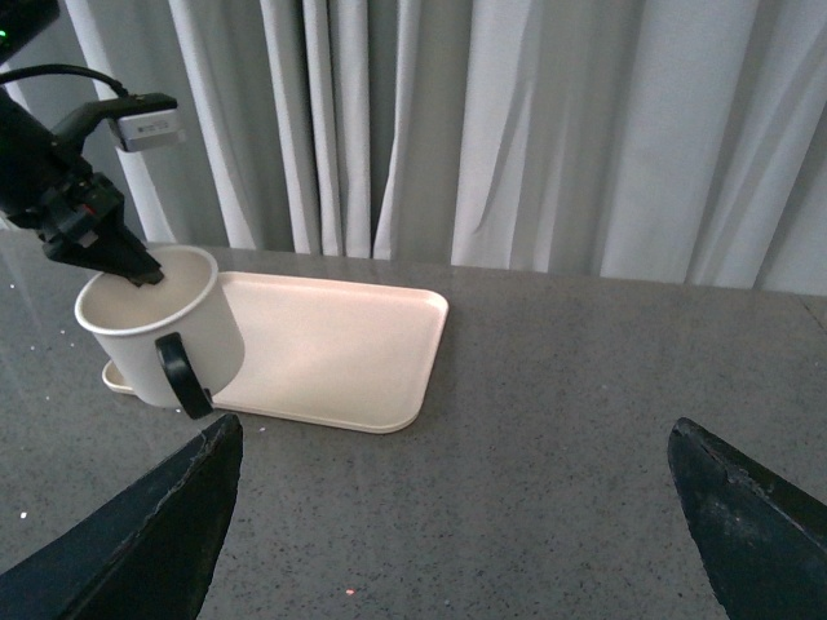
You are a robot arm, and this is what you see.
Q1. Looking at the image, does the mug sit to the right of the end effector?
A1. no

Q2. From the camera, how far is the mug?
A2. approximately 326 millimeters

